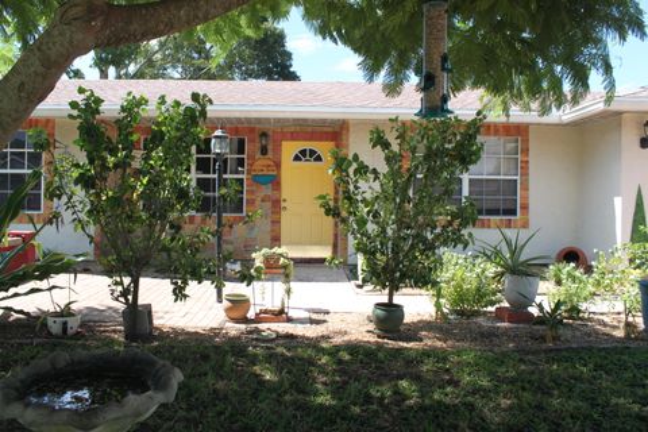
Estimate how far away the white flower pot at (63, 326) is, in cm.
648.0
